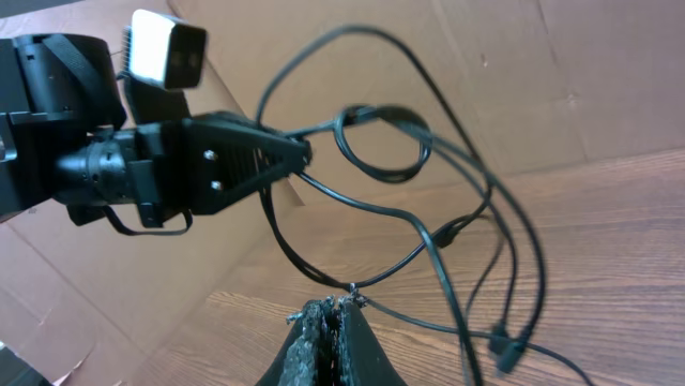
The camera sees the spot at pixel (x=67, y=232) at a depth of 80.8 centimeters.
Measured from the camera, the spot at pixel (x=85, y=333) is 79.9 centimeters away.
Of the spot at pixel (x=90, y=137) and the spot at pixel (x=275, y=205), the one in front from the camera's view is the spot at pixel (x=90, y=137).
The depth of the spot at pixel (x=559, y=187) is 57.1 centimeters.
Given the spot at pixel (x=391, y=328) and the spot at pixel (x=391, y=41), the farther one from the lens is the spot at pixel (x=391, y=41).
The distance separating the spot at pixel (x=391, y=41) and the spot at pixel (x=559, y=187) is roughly 39.1 centimeters.
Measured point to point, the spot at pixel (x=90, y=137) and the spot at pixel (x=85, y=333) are 77.2 centimeters apart.
